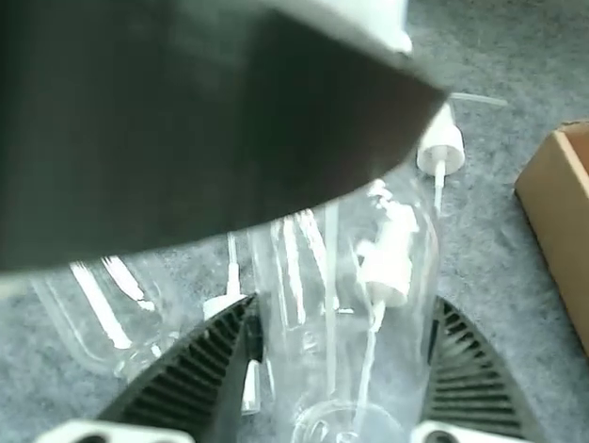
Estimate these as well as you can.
Point column 161, row 386 appears at a camera distance of 9 cm.
The depth of point column 531, row 280 is 20 cm.
A string stretched from point column 488, row 26 to point column 161, row 386 would measure 33 cm.
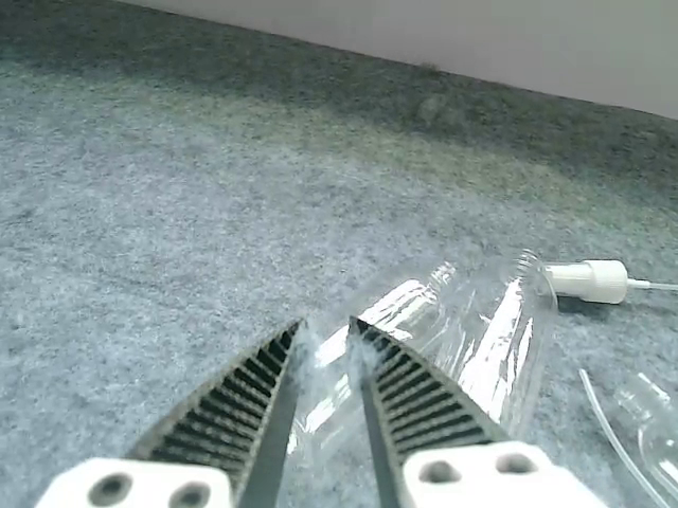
The carpet near column 160, row 212 appears at a camera distance of 28 cm.
The depth of point column 182, row 143 is 33 cm.
A string stretched from point column 622, row 205 to point column 585, row 165 would measure 4 cm.
